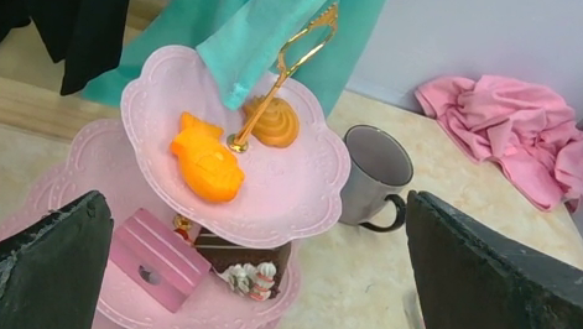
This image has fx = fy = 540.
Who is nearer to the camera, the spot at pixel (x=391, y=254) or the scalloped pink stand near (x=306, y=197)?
scalloped pink stand near (x=306, y=197)
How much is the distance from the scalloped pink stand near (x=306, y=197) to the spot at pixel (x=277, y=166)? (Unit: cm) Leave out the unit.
2.8
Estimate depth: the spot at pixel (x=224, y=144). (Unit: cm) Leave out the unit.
33.7
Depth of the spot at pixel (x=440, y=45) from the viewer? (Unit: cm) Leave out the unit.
82.3
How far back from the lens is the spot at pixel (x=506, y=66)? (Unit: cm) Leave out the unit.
86.3
